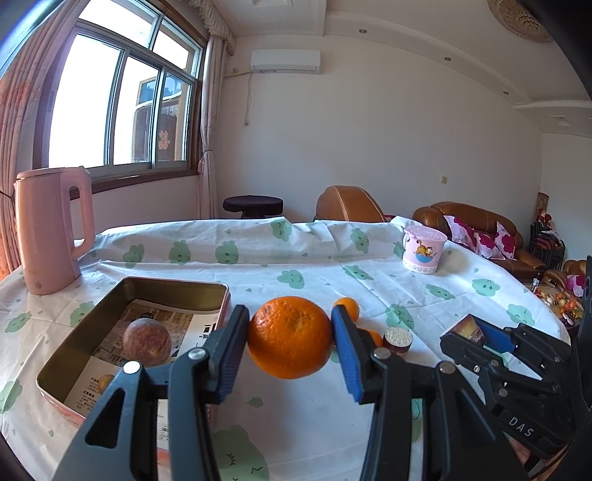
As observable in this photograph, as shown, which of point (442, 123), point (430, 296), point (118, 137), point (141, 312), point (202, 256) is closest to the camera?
point (141, 312)

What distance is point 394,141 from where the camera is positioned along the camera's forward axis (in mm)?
2217

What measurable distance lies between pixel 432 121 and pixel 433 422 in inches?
124.09

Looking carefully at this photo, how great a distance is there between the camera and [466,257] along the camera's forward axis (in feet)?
1.339

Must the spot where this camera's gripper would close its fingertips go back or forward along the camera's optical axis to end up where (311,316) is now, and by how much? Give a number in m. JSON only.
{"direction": "back", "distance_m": 0.022}

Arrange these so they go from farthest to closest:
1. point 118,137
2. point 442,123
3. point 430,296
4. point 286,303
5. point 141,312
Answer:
1. point 442,123
2. point 118,137
3. point 430,296
4. point 141,312
5. point 286,303

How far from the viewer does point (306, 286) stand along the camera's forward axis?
0.359 metres

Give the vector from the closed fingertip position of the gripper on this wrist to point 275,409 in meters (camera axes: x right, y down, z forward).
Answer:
(-0.011, 0.095, 0.024)

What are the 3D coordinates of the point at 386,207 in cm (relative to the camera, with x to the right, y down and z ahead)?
(116.0, -55.0, 251.2)

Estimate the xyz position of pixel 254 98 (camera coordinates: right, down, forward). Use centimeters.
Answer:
(-41.0, -177.4, 214.5)

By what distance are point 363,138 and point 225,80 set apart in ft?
5.880

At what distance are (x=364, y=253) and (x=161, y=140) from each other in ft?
6.586

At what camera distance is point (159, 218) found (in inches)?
63.27

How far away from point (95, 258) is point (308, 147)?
240.4 cm

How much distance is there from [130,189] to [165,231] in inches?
47.76

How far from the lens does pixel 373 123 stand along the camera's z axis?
7.119 ft

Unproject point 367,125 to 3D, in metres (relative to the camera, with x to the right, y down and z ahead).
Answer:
(0.888, -1.464, 2.185)

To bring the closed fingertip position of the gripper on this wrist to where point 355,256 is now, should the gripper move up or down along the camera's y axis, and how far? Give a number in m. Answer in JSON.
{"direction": "up", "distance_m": 0.028}

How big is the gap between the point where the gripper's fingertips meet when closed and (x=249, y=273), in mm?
261

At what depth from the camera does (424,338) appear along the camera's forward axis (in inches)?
9.39

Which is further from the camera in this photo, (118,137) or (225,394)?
(118,137)

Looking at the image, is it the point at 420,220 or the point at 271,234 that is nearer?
the point at 271,234

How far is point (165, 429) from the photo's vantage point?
0.375ft

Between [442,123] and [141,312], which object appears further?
[442,123]

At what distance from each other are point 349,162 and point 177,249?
2393mm

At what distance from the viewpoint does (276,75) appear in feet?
6.658

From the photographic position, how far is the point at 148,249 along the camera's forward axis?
37.7 cm
